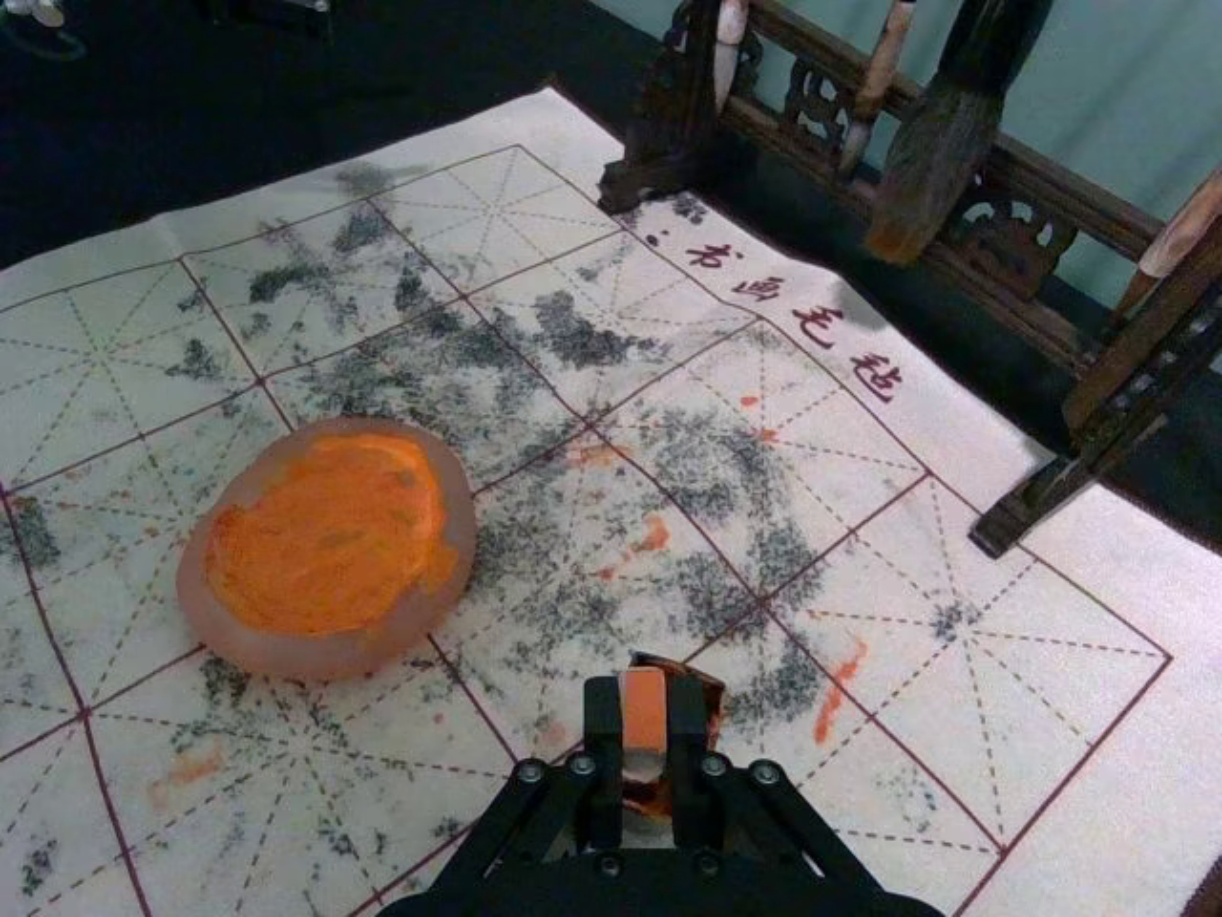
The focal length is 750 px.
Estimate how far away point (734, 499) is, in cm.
28.4
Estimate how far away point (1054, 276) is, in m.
0.385
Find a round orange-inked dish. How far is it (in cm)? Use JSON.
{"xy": [333, 553], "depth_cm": 25.0}
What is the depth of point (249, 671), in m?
0.231
